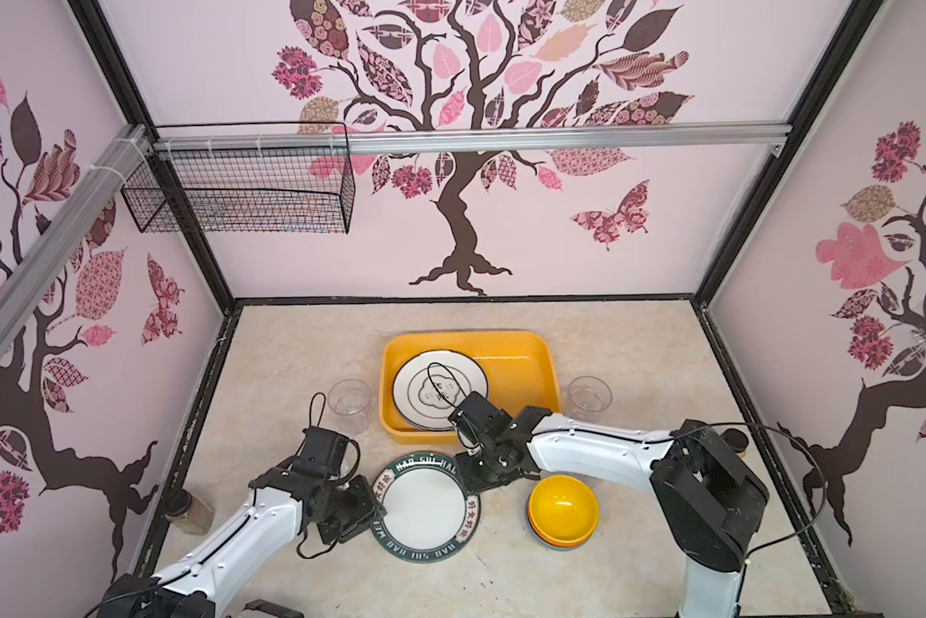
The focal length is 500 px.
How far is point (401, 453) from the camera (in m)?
0.97
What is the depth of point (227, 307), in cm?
124.8
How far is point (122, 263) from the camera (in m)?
0.89
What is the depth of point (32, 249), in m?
0.68
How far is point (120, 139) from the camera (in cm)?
85.7
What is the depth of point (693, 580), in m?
0.59
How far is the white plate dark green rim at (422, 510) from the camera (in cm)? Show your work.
Endpoints: (394, 462), (450, 559)
Real span ~ 19.8 cm
Span in the image = sqrt((450 - 394)**2 + (559 - 462)**2) = 112 px
Depth = focal length * real span / span in the image = 500 * 19.8 / 112 = 88.4 cm
